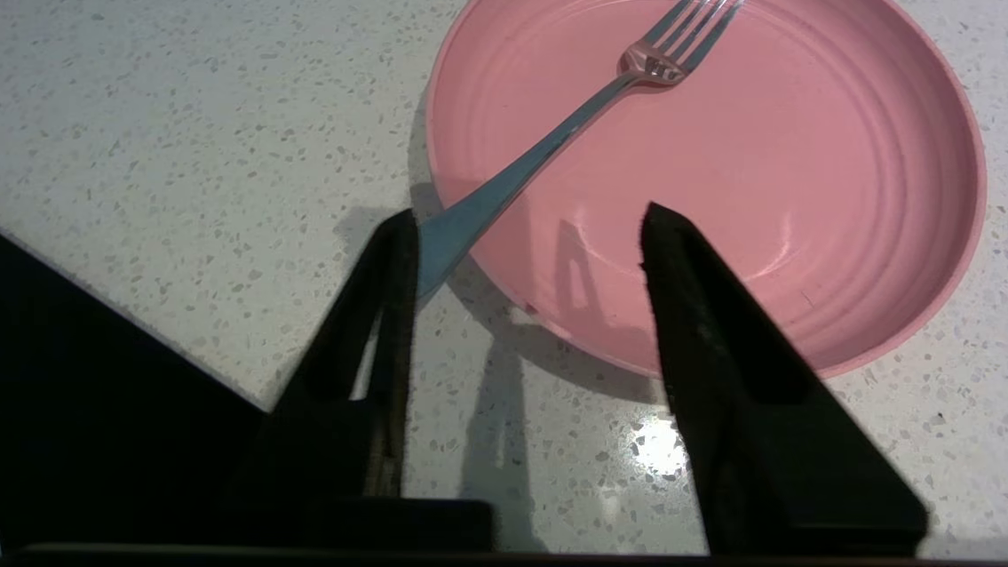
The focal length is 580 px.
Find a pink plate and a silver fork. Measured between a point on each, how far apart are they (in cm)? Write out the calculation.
Pink plate: at (807, 146), depth: about 22.3 cm
Silver fork: at (662, 61), depth: about 23.5 cm
Offset in the image plane: about 6.4 cm
Depth offset = 23.5 - 22.3 = 1.2 cm
Distance = sqrt(offset in the image plane^2 + depth offset^2) = sqrt(6.4^2 + 1.2^2) = 6.5 cm
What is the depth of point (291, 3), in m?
0.261
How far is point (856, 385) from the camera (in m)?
0.194
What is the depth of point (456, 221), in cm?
18.4
